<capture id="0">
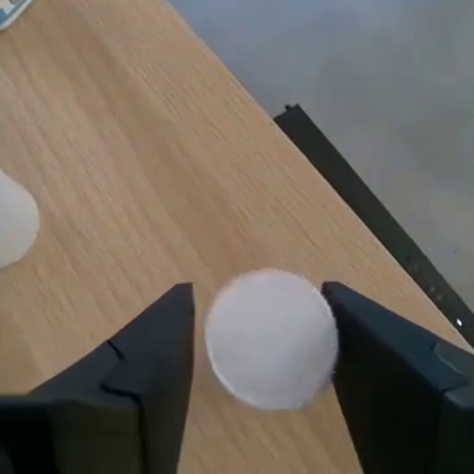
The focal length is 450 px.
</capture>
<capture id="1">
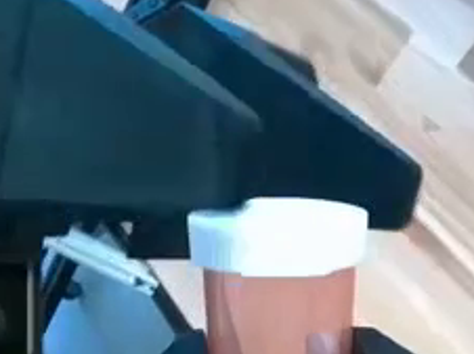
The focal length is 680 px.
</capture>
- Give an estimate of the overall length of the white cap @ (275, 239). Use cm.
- 2.5 centimetres
